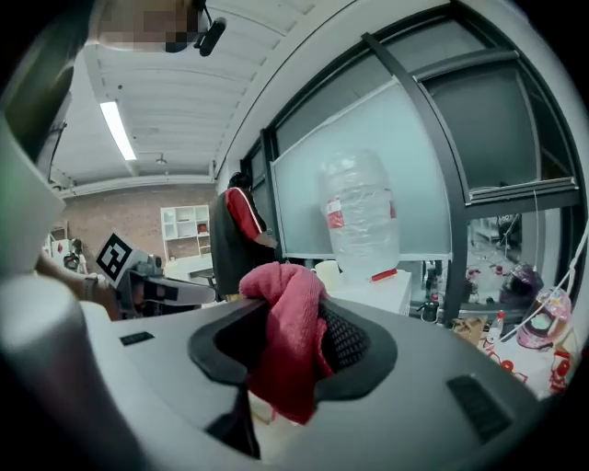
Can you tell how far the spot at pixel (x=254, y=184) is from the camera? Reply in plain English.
The depth is 2.08 metres.
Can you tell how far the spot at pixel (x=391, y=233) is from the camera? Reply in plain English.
The depth is 0.39 metres.
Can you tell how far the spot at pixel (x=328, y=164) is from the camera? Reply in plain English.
The depth is 0.46 metres.
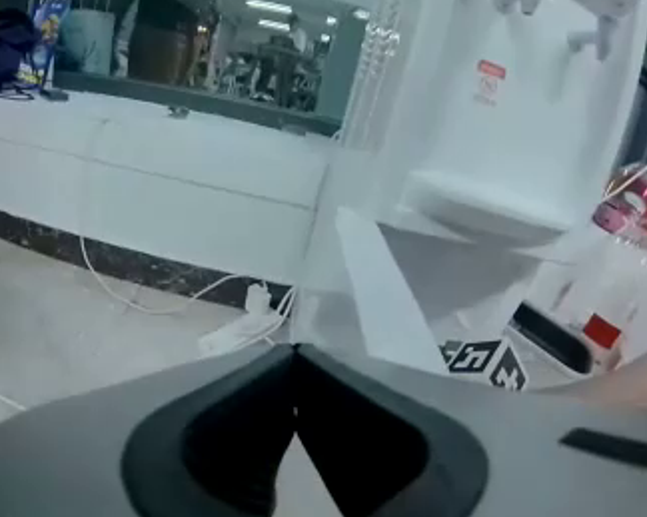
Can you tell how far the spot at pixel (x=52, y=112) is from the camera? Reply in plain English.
The depth is 0.43 metres.
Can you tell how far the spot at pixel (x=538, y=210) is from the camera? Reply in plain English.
The depth is 0.29 metres.
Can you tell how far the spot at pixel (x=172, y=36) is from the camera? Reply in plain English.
The depth is 0.68 metres.
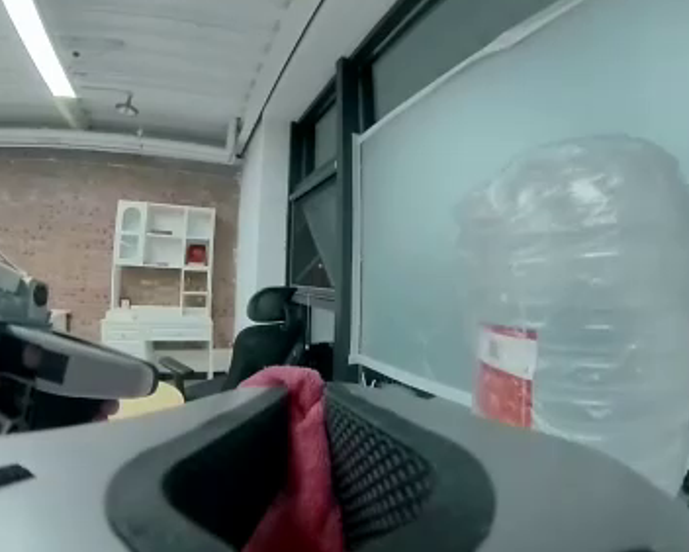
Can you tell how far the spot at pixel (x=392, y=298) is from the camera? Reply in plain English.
The depth is 1.35 metres.
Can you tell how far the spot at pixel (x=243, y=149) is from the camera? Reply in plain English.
The depth is 3.10 metres.
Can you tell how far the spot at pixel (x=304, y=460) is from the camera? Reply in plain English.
The depth is 0.11 metres.
